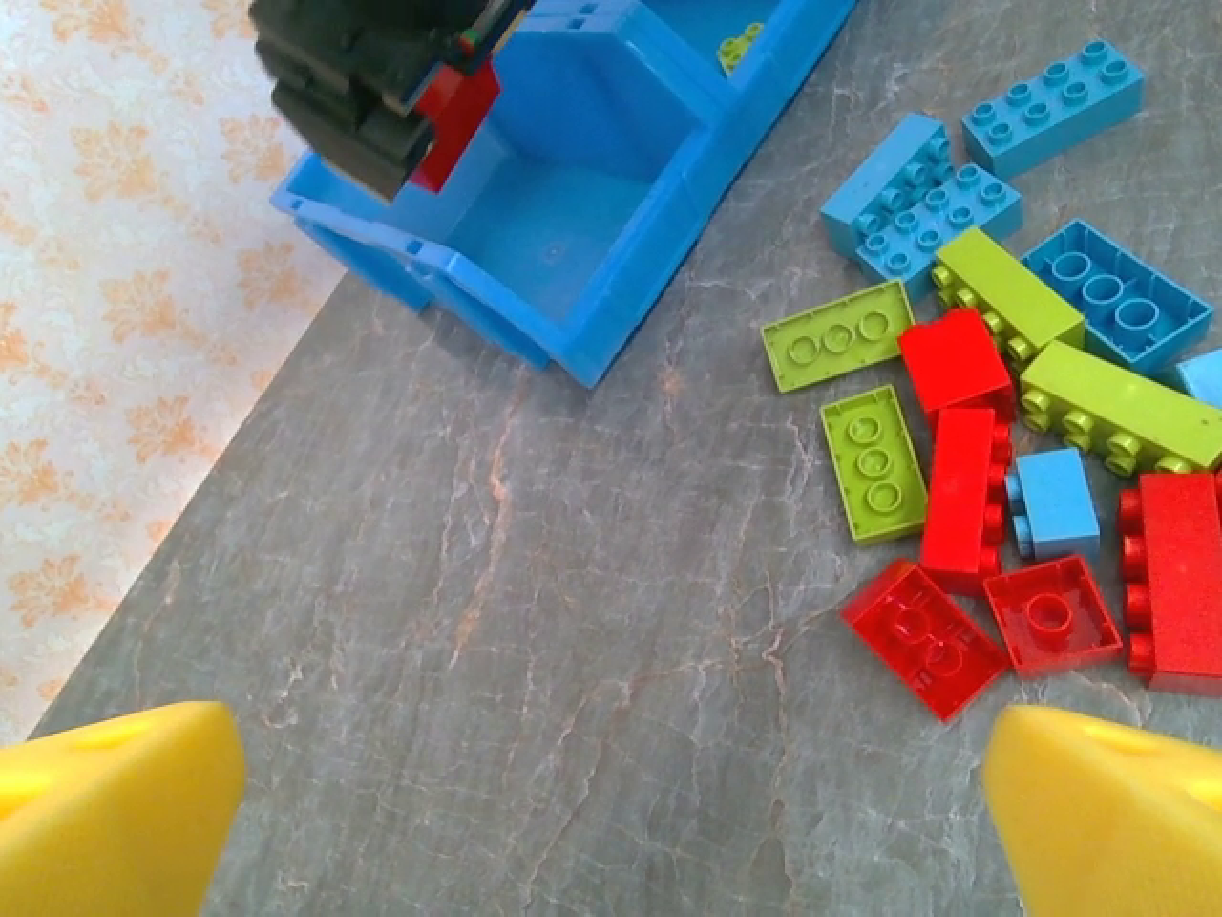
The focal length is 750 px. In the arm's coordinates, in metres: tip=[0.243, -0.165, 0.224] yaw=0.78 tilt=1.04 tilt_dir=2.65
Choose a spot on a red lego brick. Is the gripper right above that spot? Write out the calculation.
Red lego brick: pixel (905, 619)
Spot straight below the gripper: (902, 832)
Offset right in the image ≈ 0.018 m
Offset up in the image ≈ 0.067 m
Image right, in the arm's axes = (cos(yaw), sin(yaw)) = (cos(0.78), sin(0.78)) = (0.711, 0.703)
Image up, in the arm's axes = (-sin(yaw), cos(yaw)) = (-0.703, 0.711)
Move = offset right · image right + offset up · image up = 0.018 · (0.711, 0.703) + 0.067 · (-0.703, 0.711) = (-0.034, 0.060) m
Target = tip + move = (0.243, -0.165) + (-0.034, 0.060) = (0.209, -0.105) m
Distance to move = √((-0.034)² + 0.060²) = 0.069 m
Lined up (within 0.02 m)? 0.069 ≥ 0.02, so no
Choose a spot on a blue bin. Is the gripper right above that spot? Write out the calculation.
Blue bin: pixel (600, 163)
Spot straight below the gripper: (902, 832)
Offset right in the image ≈ -0.107 m
Offset up in the image ≈ 0.388 m
Image right, in the arm's axes = (cos(yaw), sin(yaw)) = (cos(0.78), sin(0.78)) = (0.711, 0.703)
Image up, in the arm's axes = (-sin(yaw), cos(yaw)) = (-0.703, 0.711)
Move = offset right · image right + offset up · image up = -0.107 · (0.711, 0.703) + 0.388 · (-0.703, 0.711) = (-0.349, 0.201) m
Target = tip + move = (0.243, -0.165) + (-0.349, 0.201) = (-0.106, 0.036) m
Distance to move = √((-0.349)² + 0.201²) = 0.403 m
Lined up (within 0.02 m)? 0.403 ≥ 0.02, so no
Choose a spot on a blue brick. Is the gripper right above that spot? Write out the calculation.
Blue brick: pixel (1083, 94)
Spot straight below the gripper: (902, 832)
Offset right in the image ≈ 0.134 m
Offset up in the image ≈ 0.279 m
Image right, in the arm's axes = (cos(yaw), sin(yaw)) = (cos(0.78), sin(0.78)) = (0.711, 0.703)
Image up, in the arm's axes = (-sin(yaw), cos(yaw)) = (-0.703, 0.711)
Move = offset right · image right + offset up · image up = 0.134 · (0.711, 0.703) + 0.279 · (-0.703, 0.711) = (-0.101, 0.293) m
Target = tip + move = (0.243, -0.165) + (-0.101, 0.293) = (0.142, 0.128) m
Distance to move = √((-0.101)² + 0.293²) = 0.310 m
Lined up (within 0.02 m)? 0.310 ≥ 0.02, so no
